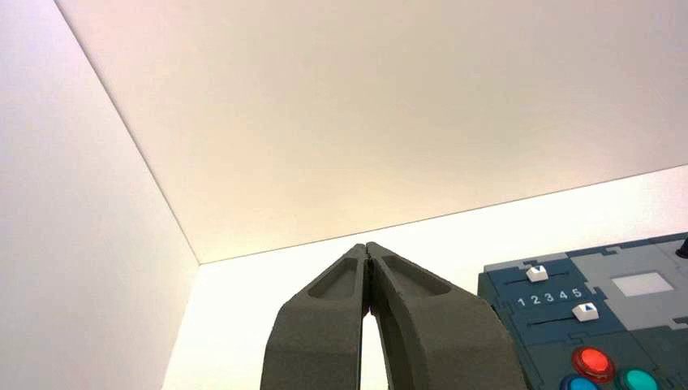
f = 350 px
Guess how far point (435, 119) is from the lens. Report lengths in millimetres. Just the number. 542
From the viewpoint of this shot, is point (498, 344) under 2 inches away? no
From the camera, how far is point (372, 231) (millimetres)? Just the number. 642
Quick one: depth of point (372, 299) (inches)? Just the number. 4.9
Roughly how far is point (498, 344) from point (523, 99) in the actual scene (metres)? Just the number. 0.560
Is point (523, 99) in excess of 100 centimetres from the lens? no
